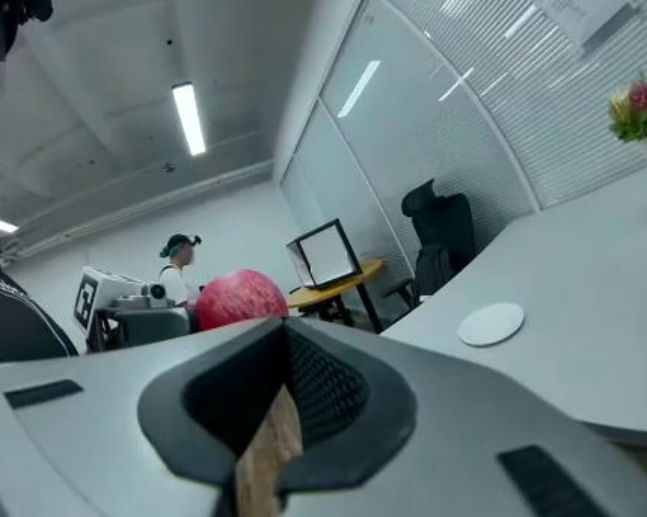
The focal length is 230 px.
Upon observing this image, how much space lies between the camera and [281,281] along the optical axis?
13.267ft

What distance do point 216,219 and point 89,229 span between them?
2.29 m

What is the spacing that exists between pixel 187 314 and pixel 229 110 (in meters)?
4.08

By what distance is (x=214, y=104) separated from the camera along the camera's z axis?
2.77m

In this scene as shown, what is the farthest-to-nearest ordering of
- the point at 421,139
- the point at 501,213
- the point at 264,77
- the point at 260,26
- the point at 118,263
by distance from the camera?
the point at 118,263 → the point at 264,77 → the point at 260,26 → the point at 421,139 → the point at 501,213

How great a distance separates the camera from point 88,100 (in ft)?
5.01

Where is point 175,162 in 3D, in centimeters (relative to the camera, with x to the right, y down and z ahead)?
(-217.9, -136.4, 271.7)

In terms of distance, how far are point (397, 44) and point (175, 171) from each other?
4.27 m

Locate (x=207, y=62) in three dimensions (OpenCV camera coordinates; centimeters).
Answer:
(-145.6, -248.5, 199.6)

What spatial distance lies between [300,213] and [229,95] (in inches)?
90.82

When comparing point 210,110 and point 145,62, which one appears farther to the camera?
point 210,110

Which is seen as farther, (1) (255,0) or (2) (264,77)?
(2) (264,77)

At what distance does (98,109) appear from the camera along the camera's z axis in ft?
5.75

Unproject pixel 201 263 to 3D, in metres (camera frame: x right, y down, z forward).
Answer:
(-2.155, 0.144, 3.739)

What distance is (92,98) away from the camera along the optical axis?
1558 mm

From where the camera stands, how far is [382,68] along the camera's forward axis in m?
1.23

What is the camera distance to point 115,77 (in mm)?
1516

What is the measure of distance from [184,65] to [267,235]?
3.08 m

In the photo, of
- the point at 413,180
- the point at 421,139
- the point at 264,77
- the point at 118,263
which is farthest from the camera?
the point at 118,263

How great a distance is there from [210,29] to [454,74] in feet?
8.71

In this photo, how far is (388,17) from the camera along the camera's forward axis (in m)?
0.94

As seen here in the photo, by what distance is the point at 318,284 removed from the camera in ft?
6.33

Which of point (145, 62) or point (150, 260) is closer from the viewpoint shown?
point (145, 62)
